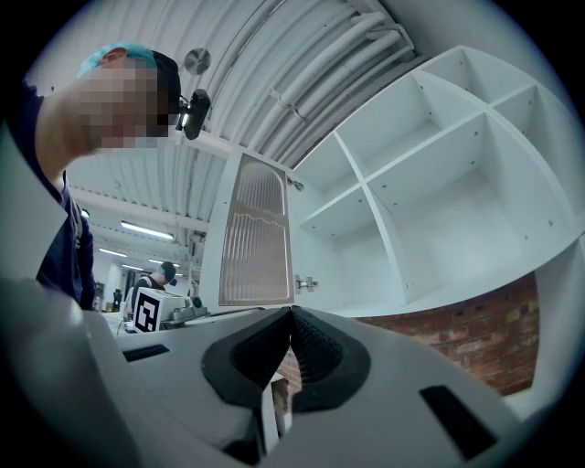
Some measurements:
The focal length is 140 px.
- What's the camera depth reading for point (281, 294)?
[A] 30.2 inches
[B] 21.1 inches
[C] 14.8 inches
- C
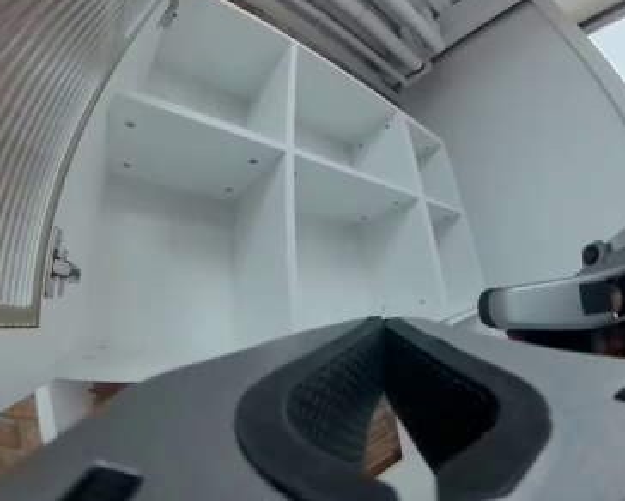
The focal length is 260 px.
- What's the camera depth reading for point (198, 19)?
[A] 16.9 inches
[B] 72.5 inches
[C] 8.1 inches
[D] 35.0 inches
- A
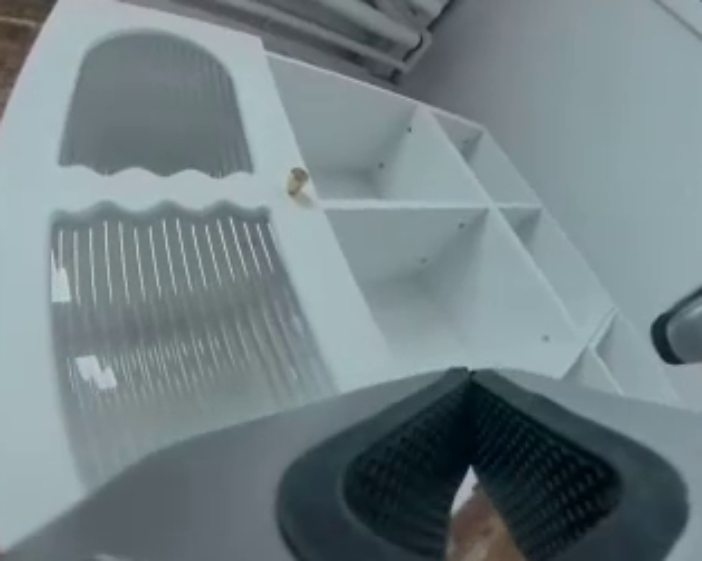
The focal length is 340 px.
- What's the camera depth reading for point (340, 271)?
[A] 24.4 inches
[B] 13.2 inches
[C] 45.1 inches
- B
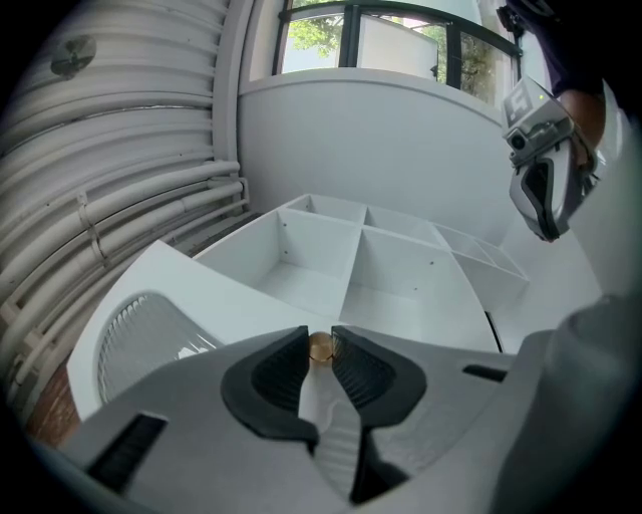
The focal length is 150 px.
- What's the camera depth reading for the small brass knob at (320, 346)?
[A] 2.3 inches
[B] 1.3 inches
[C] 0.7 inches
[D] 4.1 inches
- D
